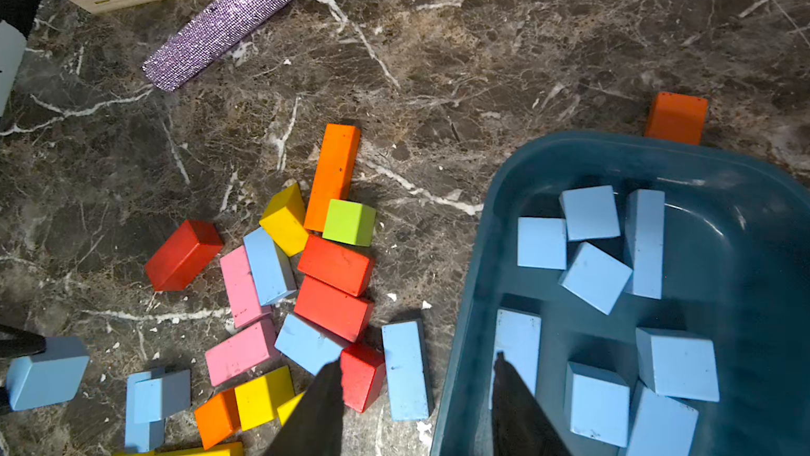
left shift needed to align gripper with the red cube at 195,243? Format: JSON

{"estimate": true}

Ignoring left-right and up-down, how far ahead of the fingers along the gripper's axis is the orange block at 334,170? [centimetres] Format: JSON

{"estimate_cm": 21.1}

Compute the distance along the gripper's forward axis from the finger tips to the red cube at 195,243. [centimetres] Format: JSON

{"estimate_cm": 19.1}

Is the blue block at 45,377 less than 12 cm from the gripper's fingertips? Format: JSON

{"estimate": false}

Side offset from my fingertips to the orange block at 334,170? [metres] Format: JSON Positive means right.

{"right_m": -0.069}

